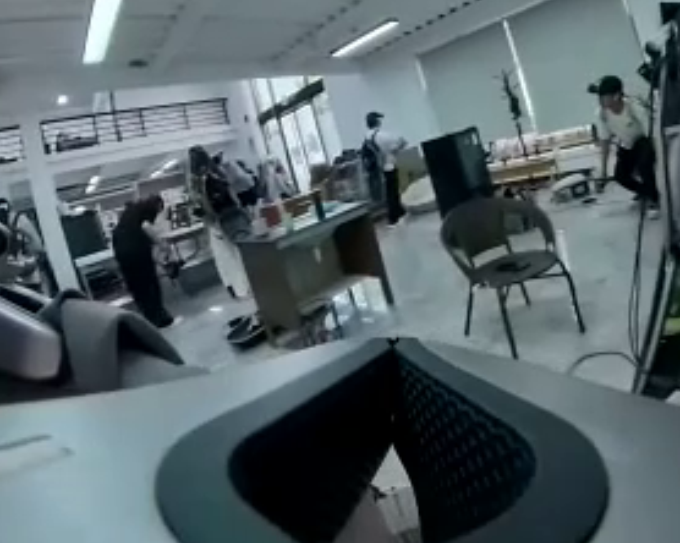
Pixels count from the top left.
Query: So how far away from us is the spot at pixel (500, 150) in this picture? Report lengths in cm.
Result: 408.6 cm.
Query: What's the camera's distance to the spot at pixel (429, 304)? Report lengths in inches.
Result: 94.2 in.
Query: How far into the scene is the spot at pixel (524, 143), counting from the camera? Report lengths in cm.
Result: 399.6 cm.
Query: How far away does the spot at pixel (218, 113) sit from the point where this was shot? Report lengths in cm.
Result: 403.2 cm.
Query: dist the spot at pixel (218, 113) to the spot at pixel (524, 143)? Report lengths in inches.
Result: 149.9 in.
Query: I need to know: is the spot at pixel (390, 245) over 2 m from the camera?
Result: Yes.
